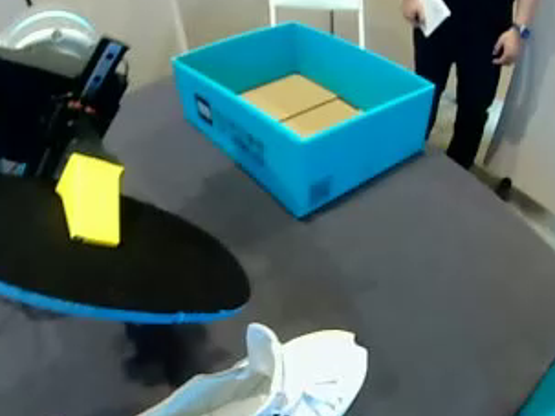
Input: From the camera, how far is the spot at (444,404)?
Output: 382 millimetres.
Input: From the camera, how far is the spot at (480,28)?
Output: 1096 millimetres.
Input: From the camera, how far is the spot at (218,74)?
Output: 765 millimetres.
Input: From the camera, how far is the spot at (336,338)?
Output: 388 millimetres.
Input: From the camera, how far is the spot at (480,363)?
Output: 415 millimetres.
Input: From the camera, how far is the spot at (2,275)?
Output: 98 millimetres.
